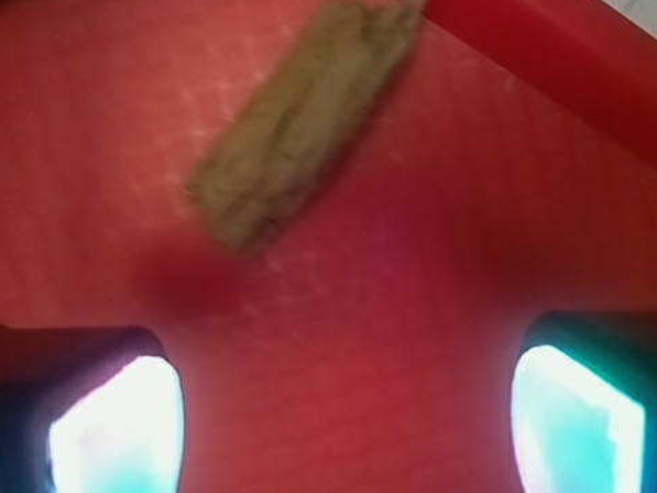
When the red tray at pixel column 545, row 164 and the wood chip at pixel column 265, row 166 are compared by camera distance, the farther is the red tray.
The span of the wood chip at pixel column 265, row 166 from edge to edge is 2.1 cm.
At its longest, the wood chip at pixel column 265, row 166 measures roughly 6.2 cm.
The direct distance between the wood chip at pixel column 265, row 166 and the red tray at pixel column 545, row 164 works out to 6.9 cm.
